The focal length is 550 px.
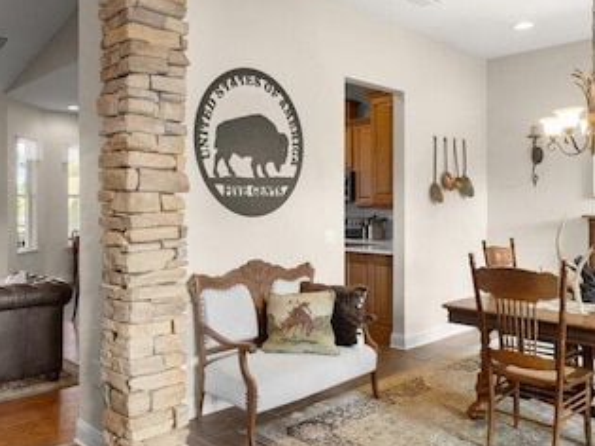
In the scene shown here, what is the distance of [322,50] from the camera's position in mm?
4369

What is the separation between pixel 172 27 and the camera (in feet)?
8.85

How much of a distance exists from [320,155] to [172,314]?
2.02 metres

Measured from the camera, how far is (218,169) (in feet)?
11.7

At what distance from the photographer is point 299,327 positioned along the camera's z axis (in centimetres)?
351

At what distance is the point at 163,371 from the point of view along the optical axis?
269 centimetres

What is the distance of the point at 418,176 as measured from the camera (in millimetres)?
5447

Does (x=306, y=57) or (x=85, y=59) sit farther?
(x=306, y=57)

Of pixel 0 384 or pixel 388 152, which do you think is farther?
pixel 388 152

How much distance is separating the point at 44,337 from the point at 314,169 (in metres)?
2.41

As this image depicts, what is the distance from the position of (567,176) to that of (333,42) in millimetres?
3043

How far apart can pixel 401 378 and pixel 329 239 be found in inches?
46.6

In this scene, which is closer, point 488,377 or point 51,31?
point 488,377

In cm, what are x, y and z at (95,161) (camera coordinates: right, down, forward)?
(-112, -34, 292)

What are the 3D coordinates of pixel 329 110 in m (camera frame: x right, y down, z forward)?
(0.23, -0.89, 4.39)

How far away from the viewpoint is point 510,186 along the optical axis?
249 inches

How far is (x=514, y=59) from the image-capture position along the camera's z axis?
20.4 feet

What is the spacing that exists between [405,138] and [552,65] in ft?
6.37

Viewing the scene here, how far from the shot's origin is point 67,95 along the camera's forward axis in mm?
6995

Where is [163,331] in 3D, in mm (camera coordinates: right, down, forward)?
(-674, 536, 2698)

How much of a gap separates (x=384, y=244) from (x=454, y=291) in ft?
2.88

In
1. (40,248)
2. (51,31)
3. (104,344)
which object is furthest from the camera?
(40,248)

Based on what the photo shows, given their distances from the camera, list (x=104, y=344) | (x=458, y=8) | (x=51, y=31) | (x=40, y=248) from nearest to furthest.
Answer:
(x=104, y=344) → (x=458, y=8) → (x=51, y=31) → (x=40, y=248)
